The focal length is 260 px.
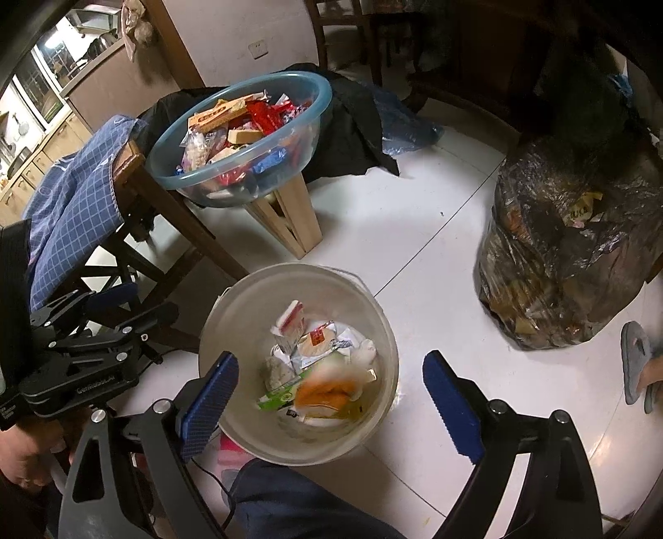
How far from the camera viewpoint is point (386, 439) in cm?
43.2

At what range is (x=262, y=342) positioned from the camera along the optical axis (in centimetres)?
44.6

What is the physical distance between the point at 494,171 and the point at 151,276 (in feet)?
3.677

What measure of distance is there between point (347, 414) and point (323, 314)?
0.188m

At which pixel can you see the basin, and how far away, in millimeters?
(318, 89), 328 millimeters

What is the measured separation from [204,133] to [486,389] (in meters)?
0.760

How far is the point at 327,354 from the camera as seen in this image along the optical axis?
0.421 m

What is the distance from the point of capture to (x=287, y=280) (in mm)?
354

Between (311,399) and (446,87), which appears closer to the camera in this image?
(311,399)

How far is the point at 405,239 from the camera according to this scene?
0.607m

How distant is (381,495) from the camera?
381 millimetres

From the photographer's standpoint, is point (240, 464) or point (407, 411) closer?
point (240, 464)

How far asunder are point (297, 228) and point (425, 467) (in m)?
0.581

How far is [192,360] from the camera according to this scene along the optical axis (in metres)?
0.580

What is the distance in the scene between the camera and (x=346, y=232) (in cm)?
64.5

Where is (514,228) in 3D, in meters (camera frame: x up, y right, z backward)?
(0.115, 0.384, -0.427)

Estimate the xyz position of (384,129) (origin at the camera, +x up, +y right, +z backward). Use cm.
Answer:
(49.2, 17.0, -70.3)

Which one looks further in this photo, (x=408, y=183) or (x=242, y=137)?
(x=408, y=183)
